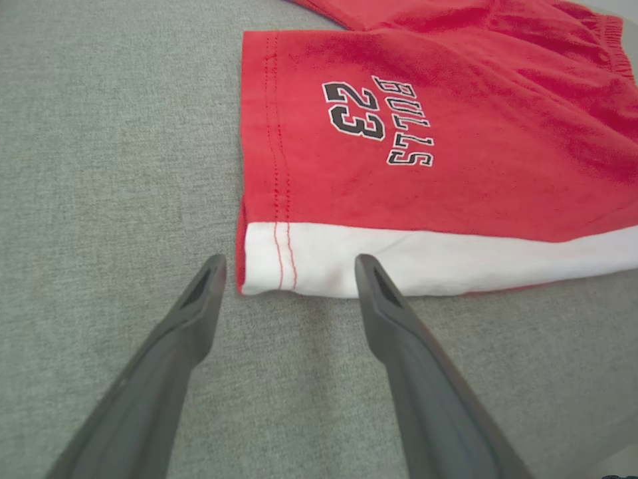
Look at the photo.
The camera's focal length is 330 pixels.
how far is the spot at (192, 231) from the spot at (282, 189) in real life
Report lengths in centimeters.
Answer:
That's roughly 3.9 centimeters.
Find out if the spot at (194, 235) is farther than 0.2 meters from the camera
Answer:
Nope.
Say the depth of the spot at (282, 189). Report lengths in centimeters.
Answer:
Somewhere near 12.7 centimeters.
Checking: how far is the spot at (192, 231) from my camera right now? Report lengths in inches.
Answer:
It's roughly 4.9 inches from the lens.
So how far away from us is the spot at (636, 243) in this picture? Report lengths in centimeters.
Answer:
Somewhere near 17.6 centimeters.
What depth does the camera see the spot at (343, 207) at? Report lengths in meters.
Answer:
0.139 meters or so.
